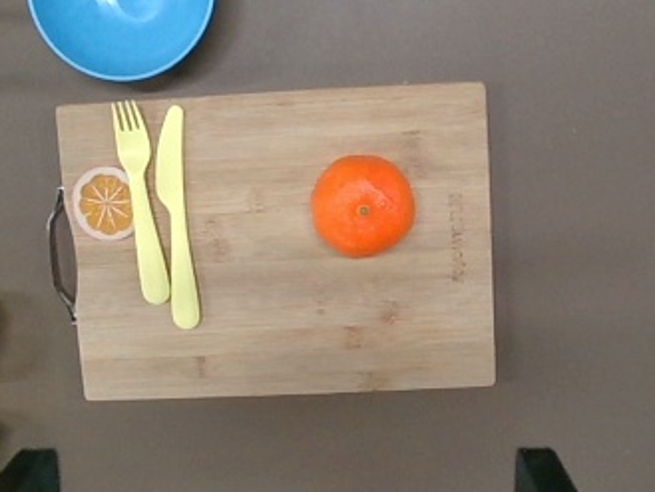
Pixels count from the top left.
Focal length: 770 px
What's the distance from my viewpoint to the orange located at x=361, y=200?
Options: 165.7 centimeters | 30.2 centimeters | 94.0 centimeters | 53.3 centimeters
=> 53.3 centimeters
How far sideways must you move the gripper to be aligned with the orange located at x=361, y=200?
Options: left: 2.5 centimeters | right: 2.5 centimeters
=> right: 2.5 centimeters
How far above or below the gripper's pointing line does the orange located at x=361, y=200 sit in the in-hand camera? In centimetres, please.
=> up: 1.2 centimeters
